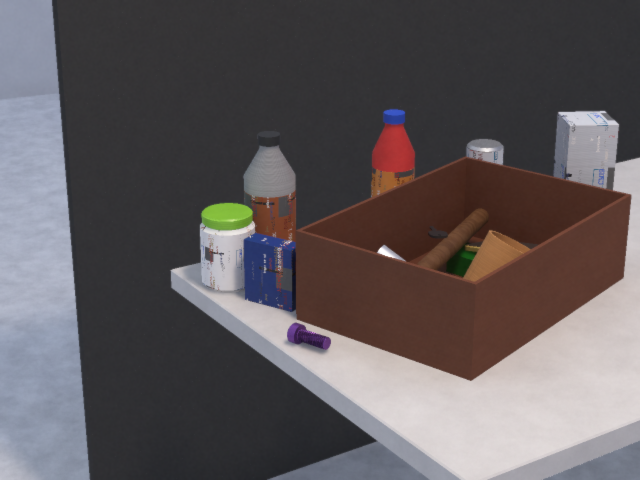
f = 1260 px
> Identify whichever of the surface at [103, 403] and the jar at [224, 245] lies farther from the camera.
the surface at [103, 403]
> Can you see whether the bottle at [271, 189] or the surface at [502, 292] is farther from the camera?
the bottle at [271, 189]
> between the surface at [38, 125] and the box at [270, 271] which is further from camera
the surface at [38, 125]
> Could you estimate how far the bolt at [307, 337] is from the camera (m)? A rough figure will do.
1.5 m
> Find the distance between the surface at [153, 251] and the camera. Give it in m. A rough figure will do.
2.1 m
> Quick one: depth of the surface at [426, 199] (m)? A rough figure will do.
1.7 m
> closer to camera: the surface at [397, 229] or the surface at [601, 365]?
the surface at [601, 365]
> How far is the jar at [224, 245] located from the surface at [153, 251] (m)? A rough figure will do.
0.5 m
